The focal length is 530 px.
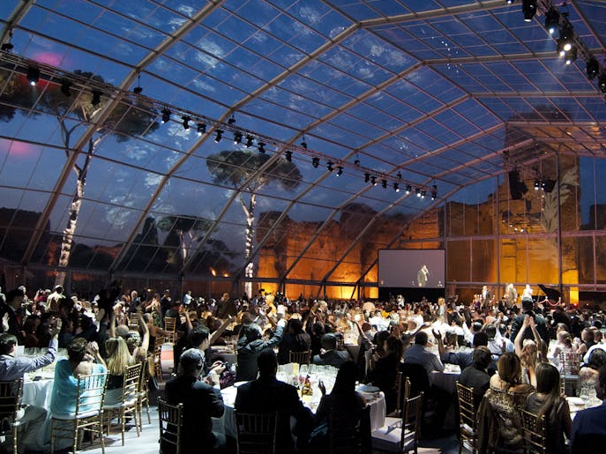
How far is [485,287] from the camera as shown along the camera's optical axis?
2440 centimetres

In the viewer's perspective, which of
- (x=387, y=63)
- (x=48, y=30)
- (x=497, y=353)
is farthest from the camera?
(x=387, y=63)

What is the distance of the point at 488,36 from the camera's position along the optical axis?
41.6 ft

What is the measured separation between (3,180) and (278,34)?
9.07 meters

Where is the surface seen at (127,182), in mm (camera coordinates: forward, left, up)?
(18271, 5794, 1475)

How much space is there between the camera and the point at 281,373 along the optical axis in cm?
650

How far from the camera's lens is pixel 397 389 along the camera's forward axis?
21.6 ft

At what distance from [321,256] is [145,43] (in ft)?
47.9

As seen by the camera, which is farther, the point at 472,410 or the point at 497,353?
the point at 497,353

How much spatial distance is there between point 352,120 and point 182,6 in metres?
7.65

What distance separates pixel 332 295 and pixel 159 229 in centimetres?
1040

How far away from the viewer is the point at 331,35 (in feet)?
45.5

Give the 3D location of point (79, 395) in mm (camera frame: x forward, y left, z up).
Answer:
(6030, 2415, -1846)

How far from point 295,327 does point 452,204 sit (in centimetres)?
1977

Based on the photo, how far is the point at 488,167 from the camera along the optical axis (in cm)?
2428

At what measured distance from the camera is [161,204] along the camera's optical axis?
1964 centimetres

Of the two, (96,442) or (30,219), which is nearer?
(96,442)

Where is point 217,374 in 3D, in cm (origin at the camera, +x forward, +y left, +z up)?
(614, 96, -169)

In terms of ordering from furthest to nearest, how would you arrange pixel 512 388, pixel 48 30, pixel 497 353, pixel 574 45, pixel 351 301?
pixel 351 301, pixel 48 30, pixel 574 45, pixel 497 353, pixel 512 388

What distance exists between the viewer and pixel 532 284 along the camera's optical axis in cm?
2291

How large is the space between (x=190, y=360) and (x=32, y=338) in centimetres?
494

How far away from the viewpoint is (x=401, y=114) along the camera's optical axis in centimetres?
1835

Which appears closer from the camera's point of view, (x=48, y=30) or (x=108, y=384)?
(x=108, y=384)
